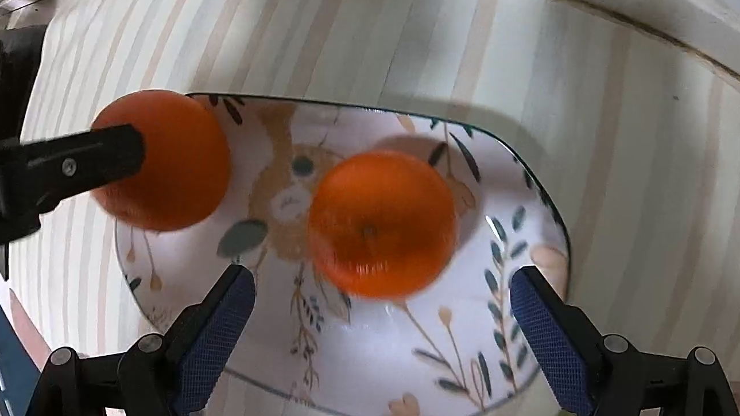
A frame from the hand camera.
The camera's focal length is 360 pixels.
Query: The large orange at column 382, row 224: how wide, in meters?
Result: 0.058 m
Query: Which is nearer to the camera, would you say: the plate or the large orange at column 382, row 224?
Result: the large orange
